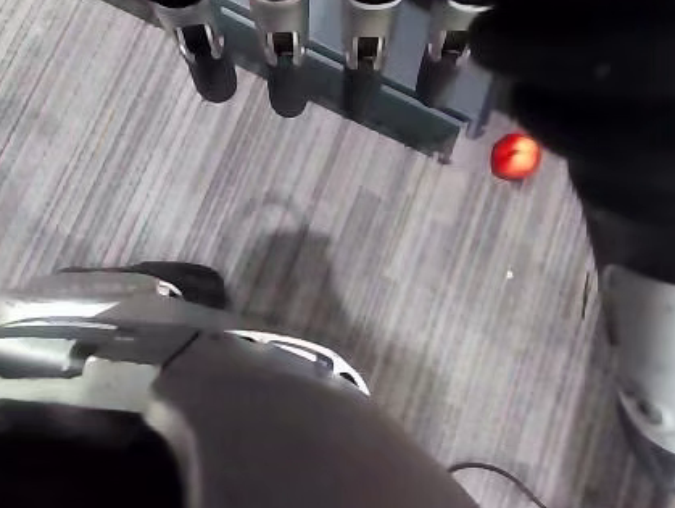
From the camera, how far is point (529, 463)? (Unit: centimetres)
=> 65.1 centimetres
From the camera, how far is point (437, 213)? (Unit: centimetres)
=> 64.4 centimetres
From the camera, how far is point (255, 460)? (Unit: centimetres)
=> 11.1 centimetres
